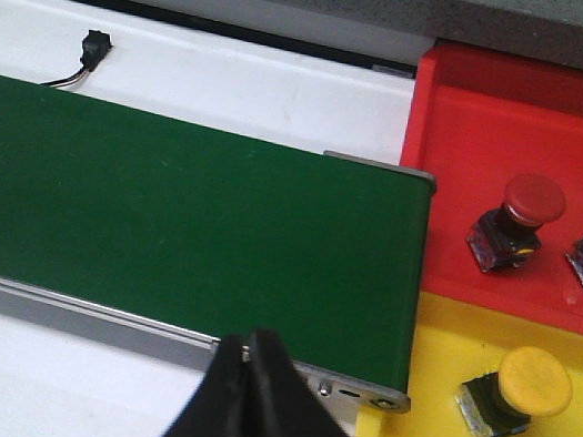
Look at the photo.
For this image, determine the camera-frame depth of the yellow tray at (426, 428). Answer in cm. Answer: The camera is 34.9cm from the yellow tray at (426, 428).
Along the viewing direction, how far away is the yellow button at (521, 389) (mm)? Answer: It's roughly 288mm from the lens.
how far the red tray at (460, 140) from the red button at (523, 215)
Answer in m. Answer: Best guess: 0.142m.
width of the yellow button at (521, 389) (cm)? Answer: 3.7cm, roughly.
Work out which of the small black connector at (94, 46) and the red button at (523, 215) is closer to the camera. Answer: The nearer one is the red button.
